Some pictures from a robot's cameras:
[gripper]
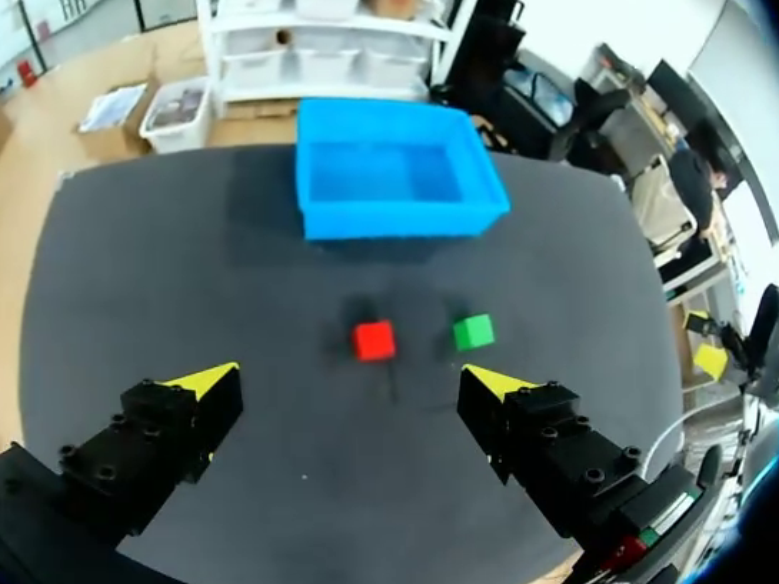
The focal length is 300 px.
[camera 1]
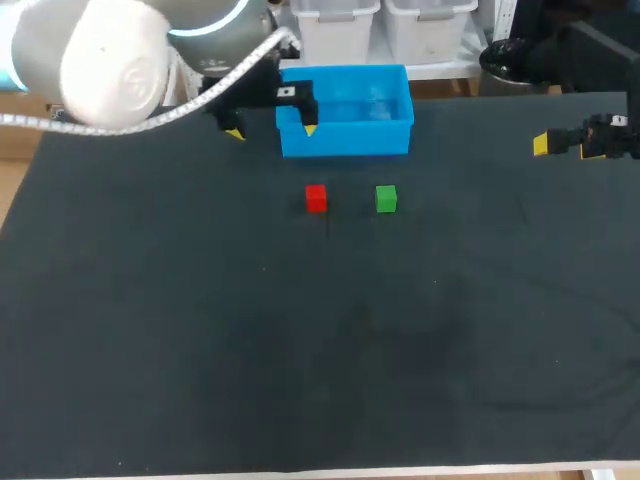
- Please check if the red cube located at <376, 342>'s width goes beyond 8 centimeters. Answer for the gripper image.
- No.
